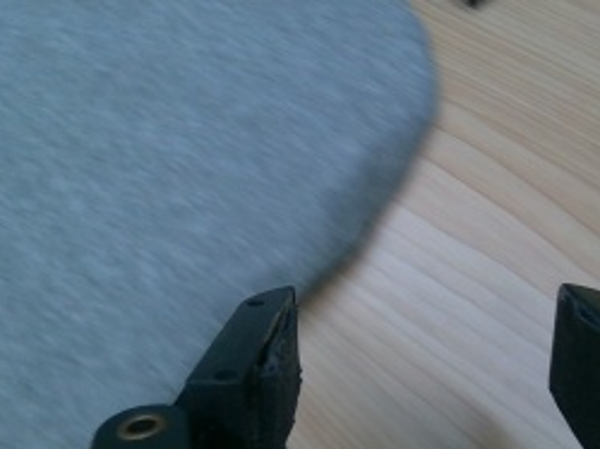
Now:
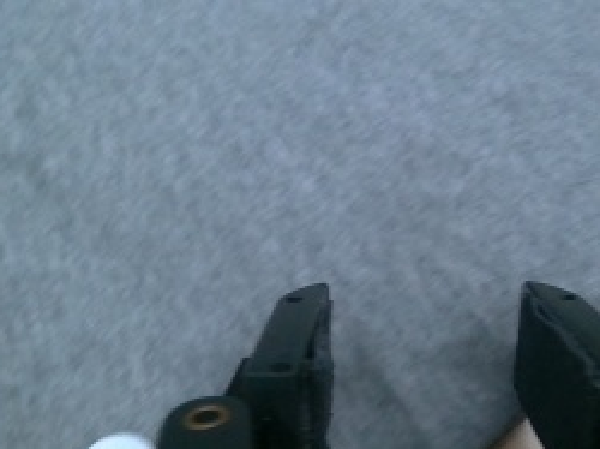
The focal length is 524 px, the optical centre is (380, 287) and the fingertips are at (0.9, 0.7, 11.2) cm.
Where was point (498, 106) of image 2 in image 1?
[246, 129]
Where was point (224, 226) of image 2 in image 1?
[1, 245]
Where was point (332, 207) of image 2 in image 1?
[94, 221]
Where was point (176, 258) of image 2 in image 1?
out of view
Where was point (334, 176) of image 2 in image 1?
[102, 197]
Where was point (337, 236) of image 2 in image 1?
[93, 245]
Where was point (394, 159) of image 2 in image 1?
[153, 179]
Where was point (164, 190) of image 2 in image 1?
out of view
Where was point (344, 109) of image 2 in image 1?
[119, 143]
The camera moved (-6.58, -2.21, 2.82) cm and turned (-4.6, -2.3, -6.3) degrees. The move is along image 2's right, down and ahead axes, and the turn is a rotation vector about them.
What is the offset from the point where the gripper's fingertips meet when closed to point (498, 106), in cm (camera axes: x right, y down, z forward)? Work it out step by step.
Same point in image 1: (246, 129)
Lens distortion: small
Corrected for the turn = (246, 129) rotated by (4.6, 2.3, 6.3) degrees = (285, 71)
Parallax in x = 285 − 498 = -213 px
Pixels from centre = 285 − 380 = -95 px
Depth = (focal length × move right − pixels from centre × move ahead) / parallax = (524 × (-6.58) − (-95) × 2.82) / (-213) = (-3447.92 − (-267.9)) / (-213) = -3180.02 / (-213) = 14.9 cm
Right of the camera = (x − centre x) × depth / focal length = (498 − 380) × 14.9 / 524 = 3.4 cm
Down from the camera = (y − centre y) × depth / focal length = (106 − 287) × 14.9 / 524 = -5.1 cm
Offset = (right, down, depth) − fingertips = (3.4, -5.1, 14.9) − (0.9, 0.7, 11.2) = (2.5, -5.8, 3.7) cm
Between the fingers? no
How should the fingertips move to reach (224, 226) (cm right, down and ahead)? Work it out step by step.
Same point in image 1: (1, 245)
Lens distortion: small
Corrected for the turn = (1, 245) rotated by (4.6, 2.3, 6.3) degrees = (37, 164)
Parallax in x = 37 − 224 = -187 px
Pixels from centre = 37 − 380 = -343 px
Depth = (focal length × move right − pixels from centre × move ahead) / parallax = (524 × (-6.58) − (-343) × 2.82) / (-187) = (-3447.92 − (-967.26)) / (-187) = -2480.66 / (-187) = 13.3 cm
Right of the camera = (x − centre x) × depth / focal length = (224 − 380) × 13.3 / 524 = -4.0 cm
Down from the camera = (y − centre y) × depth / focal length = (226 − 287) × 13.3 / 524 = -1.5 cm
Offset = (right, down, depth) − fingertips = (-4.0, -1.5, 13.3) − (0.9, 0.7, 11.2) = (-4.9, -2.2, 2.1) cm
Between the fingers? no
